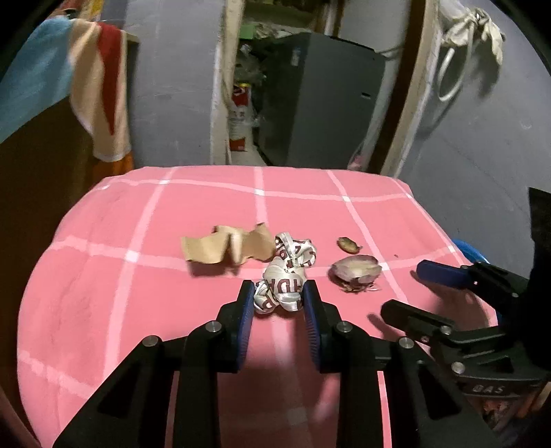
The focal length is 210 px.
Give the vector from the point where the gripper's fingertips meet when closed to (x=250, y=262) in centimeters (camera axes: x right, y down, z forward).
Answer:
(-2.0, -1.2, 3.0)

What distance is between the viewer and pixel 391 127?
736 mm

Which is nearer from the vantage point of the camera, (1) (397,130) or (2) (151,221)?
(2) (151,221)

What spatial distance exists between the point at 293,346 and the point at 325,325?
0.152 ft

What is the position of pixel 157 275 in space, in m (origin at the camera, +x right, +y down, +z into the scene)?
(-0.082, 0.030, 0.127)

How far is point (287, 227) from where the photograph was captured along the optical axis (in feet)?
0.645

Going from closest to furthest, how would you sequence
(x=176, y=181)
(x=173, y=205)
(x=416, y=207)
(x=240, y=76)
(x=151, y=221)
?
(x=151, y=221), (x=173, y=205), (x=176, y=181), (x=416, y=207), (x=240, y=76)

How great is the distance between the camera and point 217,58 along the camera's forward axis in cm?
38.0

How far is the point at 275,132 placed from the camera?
113.3cm

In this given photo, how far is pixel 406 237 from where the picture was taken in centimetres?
20.6

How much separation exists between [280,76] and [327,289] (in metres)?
1.192

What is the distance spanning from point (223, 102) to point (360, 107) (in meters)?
0.820

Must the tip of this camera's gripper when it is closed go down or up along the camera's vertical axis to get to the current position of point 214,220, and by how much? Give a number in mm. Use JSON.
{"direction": "up", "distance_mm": 45}

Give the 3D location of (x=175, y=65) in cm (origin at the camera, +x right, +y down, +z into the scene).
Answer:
(-24.9, -41.1, 35.3)

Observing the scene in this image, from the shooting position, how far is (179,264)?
0.139m

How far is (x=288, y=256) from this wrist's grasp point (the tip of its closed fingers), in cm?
2.1

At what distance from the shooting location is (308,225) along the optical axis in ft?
0.668

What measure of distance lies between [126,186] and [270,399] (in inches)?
9.17

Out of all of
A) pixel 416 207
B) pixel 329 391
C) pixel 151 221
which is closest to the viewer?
pixel 329 391

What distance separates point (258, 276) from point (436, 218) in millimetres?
910

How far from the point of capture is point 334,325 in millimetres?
80

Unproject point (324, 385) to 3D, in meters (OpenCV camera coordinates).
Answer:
(0.028, 0.088, 0.096)

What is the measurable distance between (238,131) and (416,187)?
119.0cm

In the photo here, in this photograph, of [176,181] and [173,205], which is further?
[176,181]

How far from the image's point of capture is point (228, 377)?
0.308 feet

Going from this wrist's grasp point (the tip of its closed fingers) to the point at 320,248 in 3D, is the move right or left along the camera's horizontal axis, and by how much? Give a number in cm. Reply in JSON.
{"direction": "right", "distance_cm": 3.9}

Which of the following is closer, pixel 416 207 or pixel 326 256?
pixel 326 256
